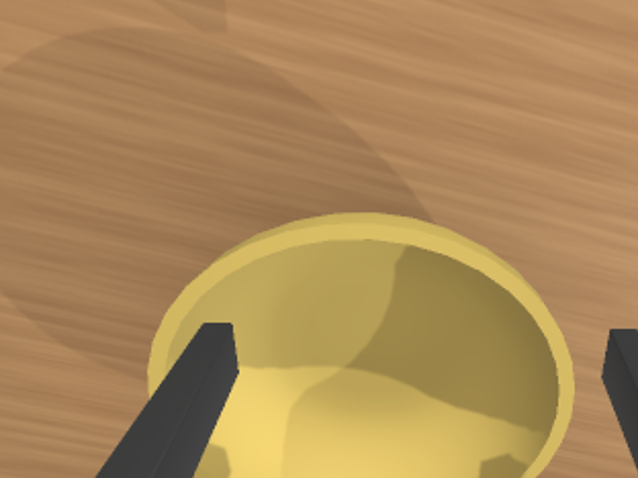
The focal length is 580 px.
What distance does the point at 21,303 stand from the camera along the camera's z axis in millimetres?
147

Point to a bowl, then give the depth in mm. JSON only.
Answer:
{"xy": [375, 376], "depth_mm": 139}

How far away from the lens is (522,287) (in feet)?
0.321

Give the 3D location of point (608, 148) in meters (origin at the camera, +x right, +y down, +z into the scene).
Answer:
(0.057, -0.018, 0.105)

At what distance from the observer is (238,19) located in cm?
10.6

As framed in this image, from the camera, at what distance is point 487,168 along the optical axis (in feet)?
0.368

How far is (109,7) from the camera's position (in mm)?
109

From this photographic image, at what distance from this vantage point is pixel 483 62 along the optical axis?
10.2cm

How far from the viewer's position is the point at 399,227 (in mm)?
96

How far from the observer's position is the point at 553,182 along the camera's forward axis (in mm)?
111
